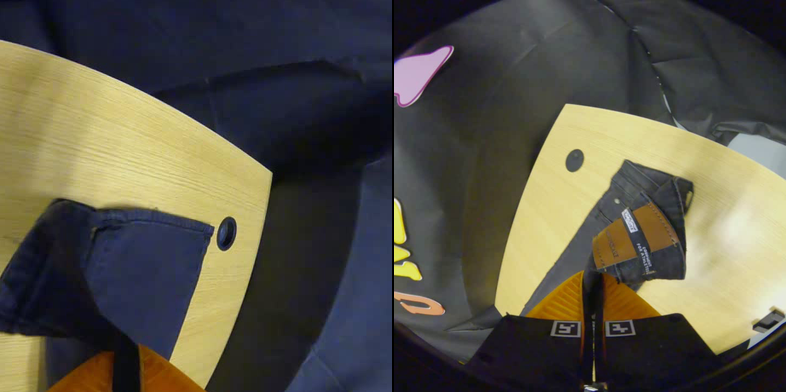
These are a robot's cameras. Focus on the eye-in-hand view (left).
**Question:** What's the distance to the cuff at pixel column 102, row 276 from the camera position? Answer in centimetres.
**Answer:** 25 centimetres.

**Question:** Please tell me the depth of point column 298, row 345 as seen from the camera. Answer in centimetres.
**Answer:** 38 centimetres.

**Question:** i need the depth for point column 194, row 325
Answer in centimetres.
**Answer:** 41 centimetres.

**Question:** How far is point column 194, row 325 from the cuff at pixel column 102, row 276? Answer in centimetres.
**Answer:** 24 centimetres.

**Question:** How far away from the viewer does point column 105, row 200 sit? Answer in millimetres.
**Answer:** 252 millimetres.

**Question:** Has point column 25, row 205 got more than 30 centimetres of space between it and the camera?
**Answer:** Nope.

